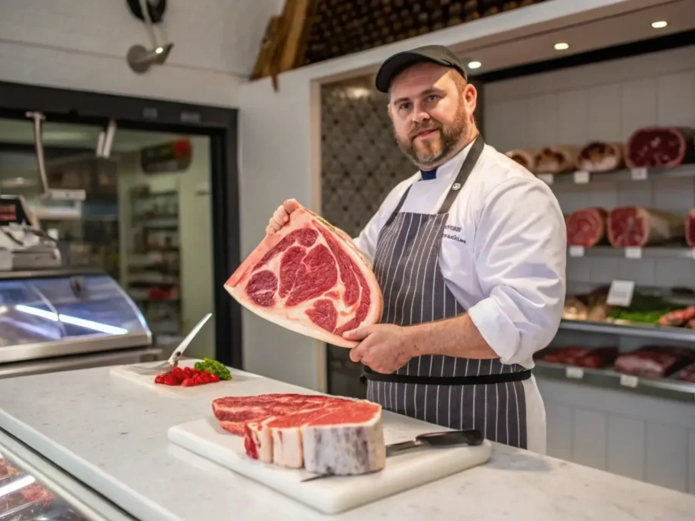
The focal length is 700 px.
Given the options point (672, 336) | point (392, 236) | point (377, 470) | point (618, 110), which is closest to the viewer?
point (377, 470)

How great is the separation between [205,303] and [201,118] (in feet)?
3.85

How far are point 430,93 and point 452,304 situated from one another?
1.87ft

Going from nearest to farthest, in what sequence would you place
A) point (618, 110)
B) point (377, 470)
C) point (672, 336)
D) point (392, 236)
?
point (377, 470) → point (392, 236) → point (672, 336) → point (618, 110)

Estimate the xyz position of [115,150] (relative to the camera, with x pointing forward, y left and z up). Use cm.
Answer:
(417, 137, 65)

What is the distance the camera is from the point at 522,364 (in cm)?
168

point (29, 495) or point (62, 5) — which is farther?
point (62, 5)

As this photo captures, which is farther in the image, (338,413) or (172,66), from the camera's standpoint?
(172,66)

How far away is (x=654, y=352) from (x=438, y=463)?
2.41 meters

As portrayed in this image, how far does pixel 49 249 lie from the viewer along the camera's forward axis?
11.5 feet

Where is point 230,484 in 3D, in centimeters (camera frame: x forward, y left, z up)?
(133, 22, -42)

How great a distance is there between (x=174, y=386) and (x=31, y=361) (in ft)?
3.85

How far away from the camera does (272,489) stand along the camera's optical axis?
4.26 feet

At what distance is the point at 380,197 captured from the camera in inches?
159

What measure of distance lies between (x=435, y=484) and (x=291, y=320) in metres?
0.63

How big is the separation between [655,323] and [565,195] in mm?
1042

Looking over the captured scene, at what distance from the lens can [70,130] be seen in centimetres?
394

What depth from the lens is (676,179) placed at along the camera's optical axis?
11.5ft

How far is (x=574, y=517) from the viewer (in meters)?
1.16

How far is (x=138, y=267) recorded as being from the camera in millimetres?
4286

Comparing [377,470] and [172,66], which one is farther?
[172,66]

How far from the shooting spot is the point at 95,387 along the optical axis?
219 cm

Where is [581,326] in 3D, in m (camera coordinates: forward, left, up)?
(3.42, -1.15, -0.33)
